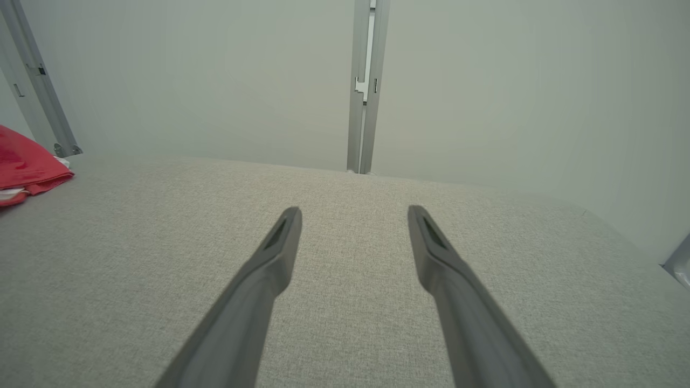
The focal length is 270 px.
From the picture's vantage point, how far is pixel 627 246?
0.36 meters

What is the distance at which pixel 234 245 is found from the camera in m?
0.29

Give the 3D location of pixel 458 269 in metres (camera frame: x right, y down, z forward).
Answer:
(0.033, 0.022, 0.077)

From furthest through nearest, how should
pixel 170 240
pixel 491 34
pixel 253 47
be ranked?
pixel 253 47 > pixel 491 34 > pixel 170 240

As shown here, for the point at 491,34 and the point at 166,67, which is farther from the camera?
the point at 166,67

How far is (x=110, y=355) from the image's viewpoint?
192 mm

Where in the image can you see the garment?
(26,167)

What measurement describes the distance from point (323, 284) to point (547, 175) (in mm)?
767

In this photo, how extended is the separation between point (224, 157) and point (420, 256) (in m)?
0.87

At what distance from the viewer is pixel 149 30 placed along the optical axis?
2.255ft

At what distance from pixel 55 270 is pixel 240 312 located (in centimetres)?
32.6

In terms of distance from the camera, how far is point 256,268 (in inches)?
3.08

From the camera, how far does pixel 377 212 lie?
36.7 cm

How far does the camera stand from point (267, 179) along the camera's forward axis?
1.435ft

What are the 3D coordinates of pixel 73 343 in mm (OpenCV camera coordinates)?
(-215, 119, 196)

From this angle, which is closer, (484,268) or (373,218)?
(484,268)

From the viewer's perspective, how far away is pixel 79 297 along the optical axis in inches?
8.97

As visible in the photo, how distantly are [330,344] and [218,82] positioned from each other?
75.8 cm
